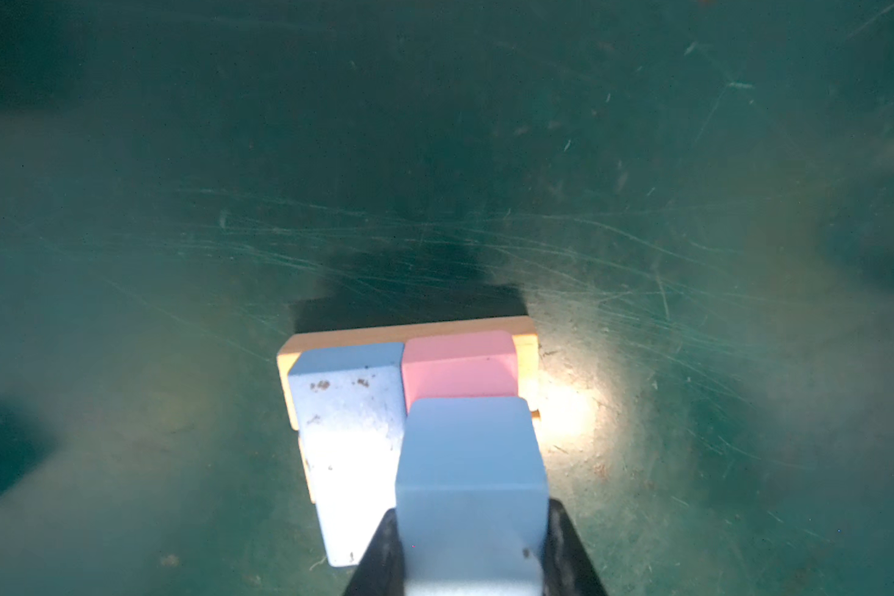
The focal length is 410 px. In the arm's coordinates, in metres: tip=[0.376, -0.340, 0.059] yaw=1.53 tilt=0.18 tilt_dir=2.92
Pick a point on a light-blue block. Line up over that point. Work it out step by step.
Light-blue block: pixel (471, 477)
Going straight down, the gripper lands at: (462, 522)
Error right in the picture: about 0.001 m
Error up in the picture: about 0.019 m
Picture right, in the arm's axes = (cos(yaw), sin(yaw)) = (cos(1.53), sin(1.53)) = (0.041, 0.999)
Picture up, in the arm's axes = (-sin(yaw), cos(yaw)) = (-0.999, 0.041)
Move = error right * picture right + error up * picture up = 0.001 * (0.041, 0.999) + 0.019 * (-0.999, 0.041) = (-0.019, 0.002) m
Goal = tip + move = (0.376, -0.340) + (-0.019, 0.002) = (0.357, -0.338) m
Distance to move = sqrt((-0.019)^2 + 0.002^2) = 0.019 m
Already lined up (within 0.02 m)? 0.019 < 0.02, so yes
